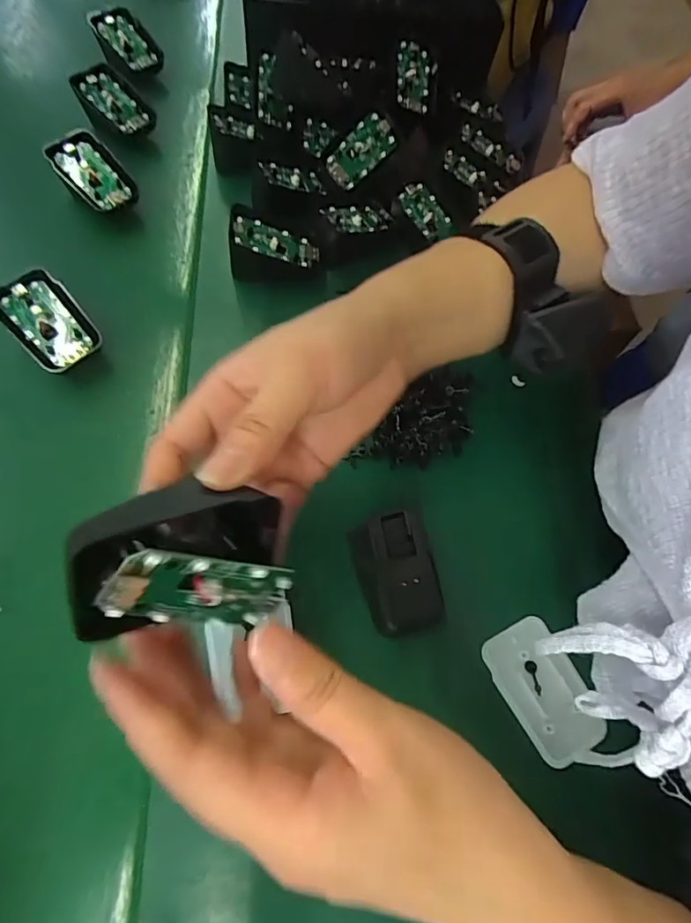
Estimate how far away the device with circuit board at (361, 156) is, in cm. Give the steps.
Opposite edges: (389, 120), (331, 179)
Real size ~ 6.9 cm
Apparent size = sqrt((389 - 331)**2 + (179 - 120)**2) = 83 px
Focal length ~ 490 px
Distance = focal length * real size / apparent size = 490 * 6.9 / 83 = 40.7 cm
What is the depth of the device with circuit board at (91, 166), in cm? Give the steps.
Opposite edges: (63, 137), (121, 209)
Real size ~ 7.4 cm
Apparent size = sqrt((121 - 63)**2 + (209 - 137)**2) = 92 px
Distance = focal length * real size / apparent size = 490 * 7.4 / 92 = 39.4 cm
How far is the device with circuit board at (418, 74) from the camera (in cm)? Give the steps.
Opposite edges: (418, 43), (412, 113)
Real size ~ 6.3 cm
Apparent size = sqrt((418 - 412)**2 + (113 - 43)**2) = 70 px
Distance = focal length * real size / apparent size = 490 * 6.3 / 70 = 44.1 cm
